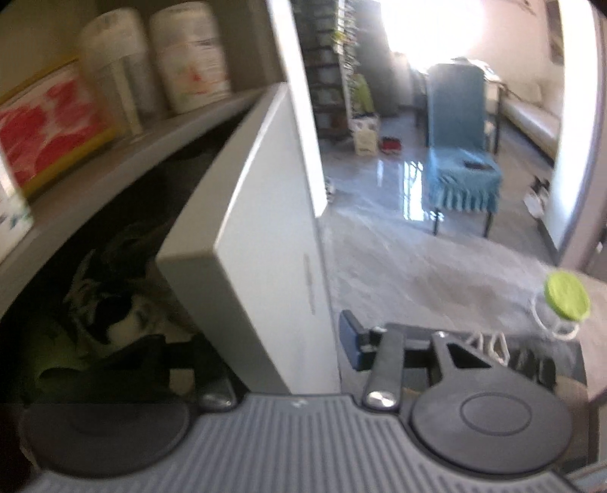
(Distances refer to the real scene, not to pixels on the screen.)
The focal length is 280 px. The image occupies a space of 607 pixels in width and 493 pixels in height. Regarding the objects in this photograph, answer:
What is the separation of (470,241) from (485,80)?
94.7cm

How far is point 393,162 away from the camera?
7.424 ft

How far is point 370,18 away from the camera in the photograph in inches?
94.46

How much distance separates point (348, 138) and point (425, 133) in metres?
0.915

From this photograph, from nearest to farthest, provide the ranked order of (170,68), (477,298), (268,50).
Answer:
(170,68)
(268,50)
(477,298)

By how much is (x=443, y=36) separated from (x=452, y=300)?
12.127 ft

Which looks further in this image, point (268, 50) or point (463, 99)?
point (463, 99)

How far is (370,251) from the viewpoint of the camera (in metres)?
1.466

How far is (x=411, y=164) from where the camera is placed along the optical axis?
85.87 inches

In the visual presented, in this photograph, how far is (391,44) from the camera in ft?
9.318

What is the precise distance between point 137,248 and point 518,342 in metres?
1.275

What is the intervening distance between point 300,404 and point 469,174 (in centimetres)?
144.0

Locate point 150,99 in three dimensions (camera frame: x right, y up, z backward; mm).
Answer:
(-170, 174, -250)

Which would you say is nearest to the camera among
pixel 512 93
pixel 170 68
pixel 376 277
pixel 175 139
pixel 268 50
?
pixel 175 139

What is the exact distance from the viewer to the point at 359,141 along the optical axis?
2.397m

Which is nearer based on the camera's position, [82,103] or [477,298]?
[82,103]

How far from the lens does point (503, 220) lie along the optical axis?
144.5 cm

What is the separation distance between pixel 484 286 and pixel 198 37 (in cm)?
138.6

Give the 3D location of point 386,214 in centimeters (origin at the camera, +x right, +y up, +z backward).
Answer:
(53.9, 24.6, -169.7)

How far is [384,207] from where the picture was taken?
176.0 centimetres

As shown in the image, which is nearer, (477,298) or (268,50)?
(268,50)

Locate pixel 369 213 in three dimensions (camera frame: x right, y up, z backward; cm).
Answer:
(43.5, 25.3, -173.2)

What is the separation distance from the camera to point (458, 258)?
1298 millimetres
